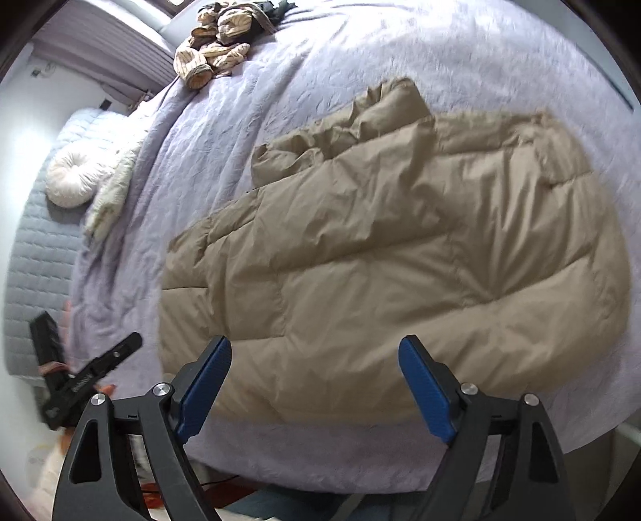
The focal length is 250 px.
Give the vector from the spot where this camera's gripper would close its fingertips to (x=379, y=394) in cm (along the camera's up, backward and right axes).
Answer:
(-5.8, -4.2, 5.0)

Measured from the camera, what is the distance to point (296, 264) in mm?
225

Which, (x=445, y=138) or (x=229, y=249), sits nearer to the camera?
(x=445, y=138)

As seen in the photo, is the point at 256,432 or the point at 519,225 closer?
the point at 519,225

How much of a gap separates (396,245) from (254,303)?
0.479 ft

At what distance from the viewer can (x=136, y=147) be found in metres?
0.598

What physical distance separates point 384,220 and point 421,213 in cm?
3.0

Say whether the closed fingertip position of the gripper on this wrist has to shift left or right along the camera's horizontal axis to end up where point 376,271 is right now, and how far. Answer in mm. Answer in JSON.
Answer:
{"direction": "right", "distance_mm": 49}

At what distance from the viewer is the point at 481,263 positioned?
15.3 centimetres

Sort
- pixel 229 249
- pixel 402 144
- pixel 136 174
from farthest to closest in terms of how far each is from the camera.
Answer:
pixel 136 174 → pixel 229 249 → pixel 402 144

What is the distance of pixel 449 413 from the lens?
6.0 centimetres

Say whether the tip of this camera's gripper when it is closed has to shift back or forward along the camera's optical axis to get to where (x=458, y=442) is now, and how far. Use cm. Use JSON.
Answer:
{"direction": "back", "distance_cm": 8.2}

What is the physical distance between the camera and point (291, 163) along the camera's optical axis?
0.890 ft

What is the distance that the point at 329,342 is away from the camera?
201 millimetres

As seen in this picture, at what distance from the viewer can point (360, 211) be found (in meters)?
0.199

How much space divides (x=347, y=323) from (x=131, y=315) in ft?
2.107

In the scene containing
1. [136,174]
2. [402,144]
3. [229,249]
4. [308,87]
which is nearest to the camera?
[402,144]

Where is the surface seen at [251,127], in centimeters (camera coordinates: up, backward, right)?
(28.7, -41.6, -12.3)

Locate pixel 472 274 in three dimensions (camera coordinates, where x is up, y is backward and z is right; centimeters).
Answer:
(-0.1, -15.6, 11.7)

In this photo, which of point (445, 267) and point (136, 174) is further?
point (136, 174)

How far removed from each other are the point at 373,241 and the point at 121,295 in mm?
742

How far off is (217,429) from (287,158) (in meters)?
0.425

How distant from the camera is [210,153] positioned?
47.1cm

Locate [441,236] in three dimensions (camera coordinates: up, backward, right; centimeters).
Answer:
(2.8, -17.1, 9.8)

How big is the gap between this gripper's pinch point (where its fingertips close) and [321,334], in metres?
0.078

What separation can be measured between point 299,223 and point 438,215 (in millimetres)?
122

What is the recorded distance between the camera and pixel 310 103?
0.360m
